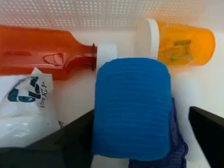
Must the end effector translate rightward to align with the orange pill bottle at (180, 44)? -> Yes
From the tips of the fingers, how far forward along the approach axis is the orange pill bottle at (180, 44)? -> Approx. 4.6cm
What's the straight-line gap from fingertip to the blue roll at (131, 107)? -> Approx. 3.4cm
